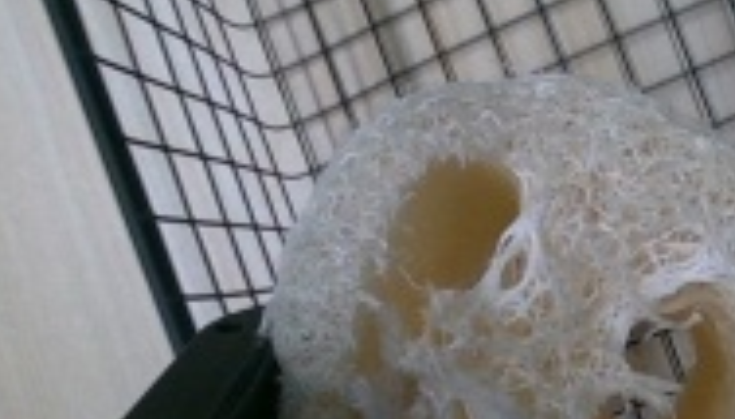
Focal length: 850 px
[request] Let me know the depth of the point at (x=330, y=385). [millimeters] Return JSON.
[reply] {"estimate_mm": 76}
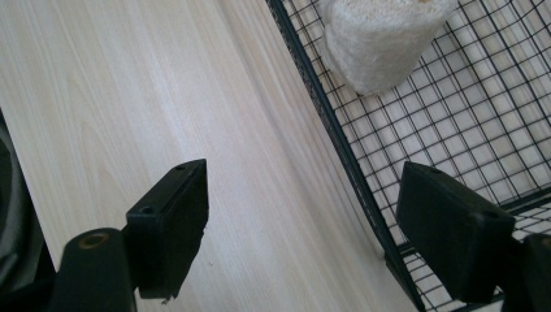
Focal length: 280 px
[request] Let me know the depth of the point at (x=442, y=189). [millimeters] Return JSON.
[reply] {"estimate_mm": 76}
